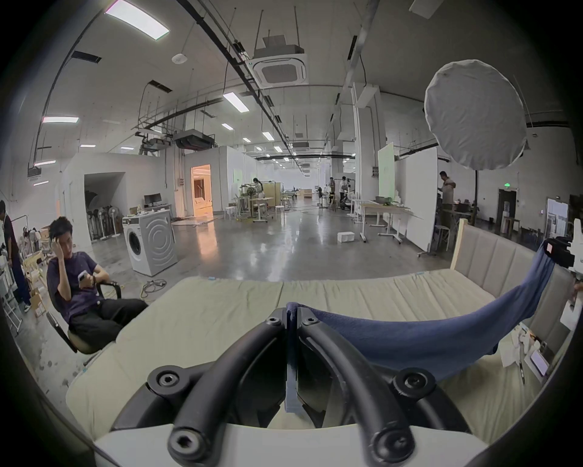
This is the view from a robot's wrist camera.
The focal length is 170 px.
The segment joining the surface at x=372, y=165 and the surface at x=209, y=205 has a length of 6.69 metres.
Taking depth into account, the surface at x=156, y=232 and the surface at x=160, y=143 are 5.84 metres apart.
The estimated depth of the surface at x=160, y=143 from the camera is 5.00 metres.
